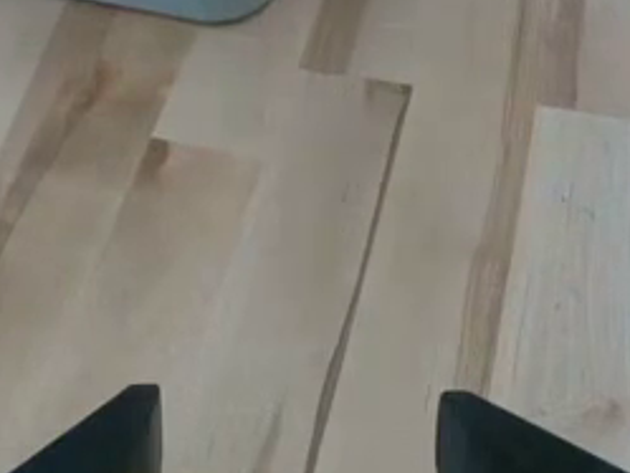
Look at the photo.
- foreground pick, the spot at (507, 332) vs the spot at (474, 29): spot at (507, 332)
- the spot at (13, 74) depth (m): 0.319
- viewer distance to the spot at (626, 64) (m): 0.316
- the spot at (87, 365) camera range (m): 0.257
